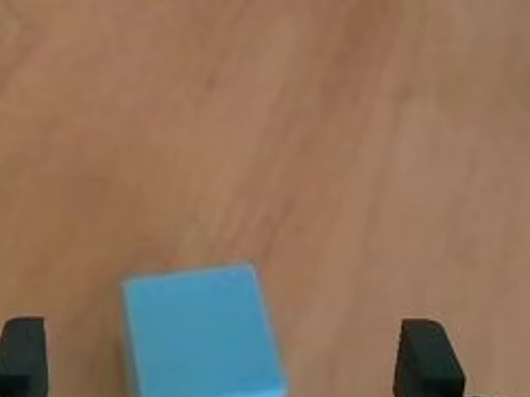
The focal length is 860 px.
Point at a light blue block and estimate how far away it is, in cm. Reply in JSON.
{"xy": [203, 356], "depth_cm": 17.9}
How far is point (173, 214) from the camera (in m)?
0.235
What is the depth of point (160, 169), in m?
0.245
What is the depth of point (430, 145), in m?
0.256
